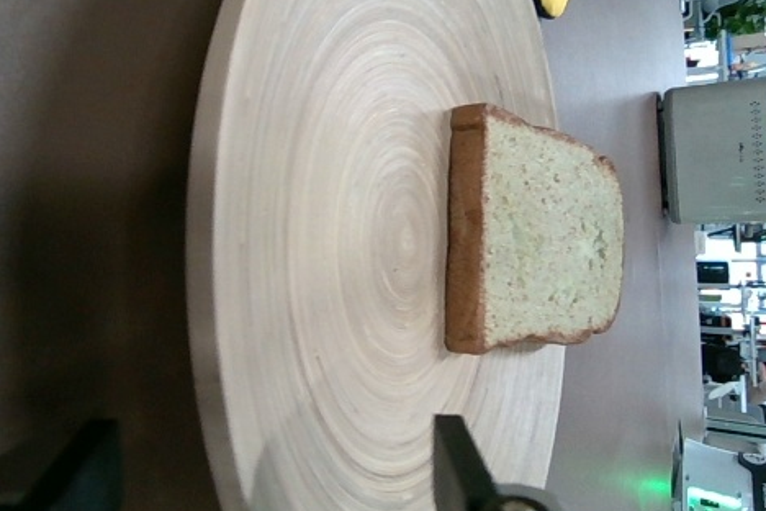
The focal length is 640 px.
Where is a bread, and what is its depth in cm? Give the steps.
Pixel: (532, 198)
Endpoints: (532, 341), (538, 127)
Apparent size = sqrt((538 - 532)**2 + (341 - 127)**2) = 214 px
Physical size ~ 10.8 cm
Depth = focal length * physical size / apparent size = 640 * 10.8 / 214 = 32.3 cm
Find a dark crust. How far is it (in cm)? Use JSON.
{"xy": [464, 307], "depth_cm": 29.1}
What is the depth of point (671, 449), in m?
1.07
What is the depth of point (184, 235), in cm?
18.0
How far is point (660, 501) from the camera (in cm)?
92.9
